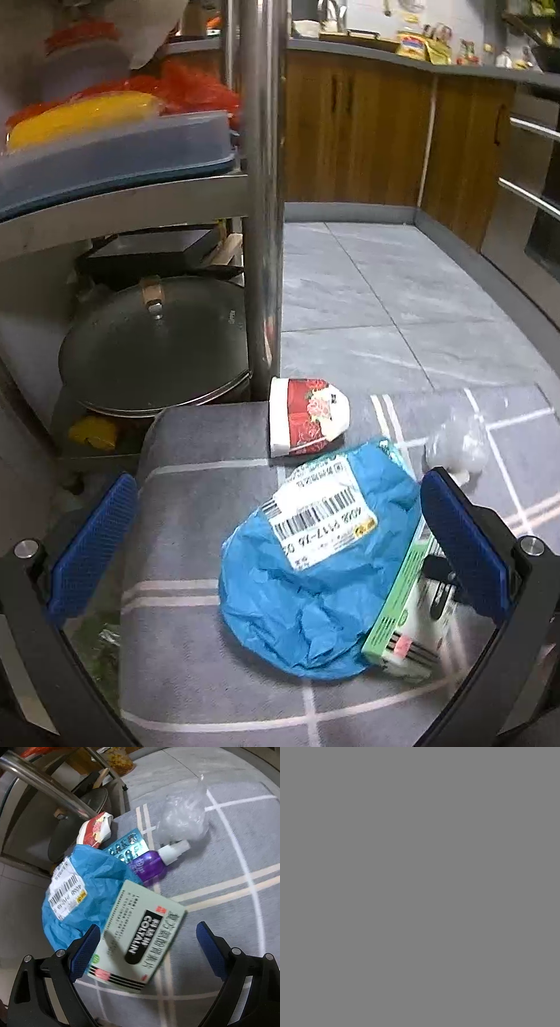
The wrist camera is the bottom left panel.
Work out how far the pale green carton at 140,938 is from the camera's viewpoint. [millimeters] Approximately 130 mm
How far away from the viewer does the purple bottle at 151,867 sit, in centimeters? Approximately 15.6 cm
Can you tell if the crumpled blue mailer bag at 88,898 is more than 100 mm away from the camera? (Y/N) Y
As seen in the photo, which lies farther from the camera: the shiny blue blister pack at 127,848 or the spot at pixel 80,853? The shiny blue blister pack at 127,848
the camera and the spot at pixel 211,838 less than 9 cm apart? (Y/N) N
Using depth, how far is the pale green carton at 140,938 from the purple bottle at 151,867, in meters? Approximately 0.082 m
